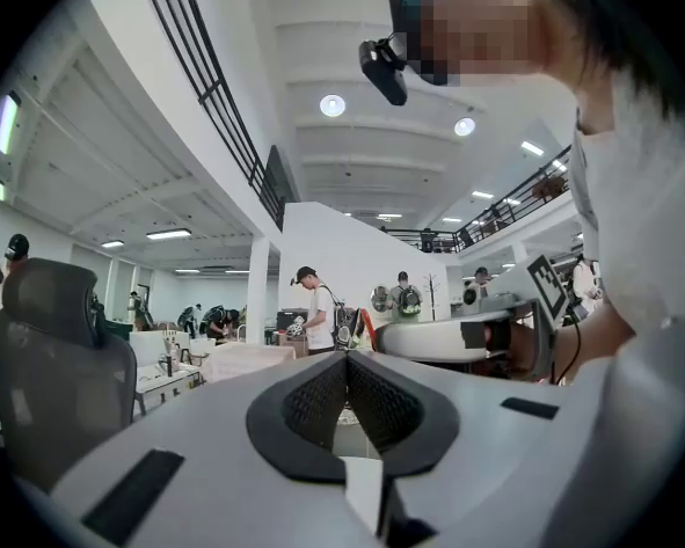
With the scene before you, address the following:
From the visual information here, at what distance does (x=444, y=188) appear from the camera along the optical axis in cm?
622.6

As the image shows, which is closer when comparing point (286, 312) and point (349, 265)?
point (286, 312)

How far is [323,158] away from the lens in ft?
17.288

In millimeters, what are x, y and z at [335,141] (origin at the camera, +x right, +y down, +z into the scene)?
(-232, -4146, 4689)

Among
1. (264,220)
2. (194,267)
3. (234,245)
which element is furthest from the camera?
(194,267)

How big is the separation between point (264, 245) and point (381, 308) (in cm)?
271.5

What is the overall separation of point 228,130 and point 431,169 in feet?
21.156

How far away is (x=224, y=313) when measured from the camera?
127.92 inches

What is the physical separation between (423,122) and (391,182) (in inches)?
103.83

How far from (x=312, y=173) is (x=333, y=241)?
354.9cm

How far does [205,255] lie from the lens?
459.5 cm

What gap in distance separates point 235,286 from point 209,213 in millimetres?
3305

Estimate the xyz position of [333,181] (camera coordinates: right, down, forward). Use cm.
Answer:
(-37.0, -361.0, 630.2)

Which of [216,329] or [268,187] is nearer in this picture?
[216,329]

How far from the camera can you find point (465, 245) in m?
5.797

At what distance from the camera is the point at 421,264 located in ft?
13.297

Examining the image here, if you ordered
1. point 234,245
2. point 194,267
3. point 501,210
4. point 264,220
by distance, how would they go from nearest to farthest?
point 264,220
point 234,245
point 501,210
point 194,267

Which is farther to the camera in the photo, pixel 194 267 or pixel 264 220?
pixel 194 267

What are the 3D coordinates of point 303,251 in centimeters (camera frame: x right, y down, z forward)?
(-91.5, -51.1, 397.8)

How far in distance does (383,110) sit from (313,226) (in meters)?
3.832

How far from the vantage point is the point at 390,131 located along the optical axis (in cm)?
431.4

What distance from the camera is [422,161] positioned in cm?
531.6

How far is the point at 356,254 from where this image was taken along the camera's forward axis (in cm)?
402.8
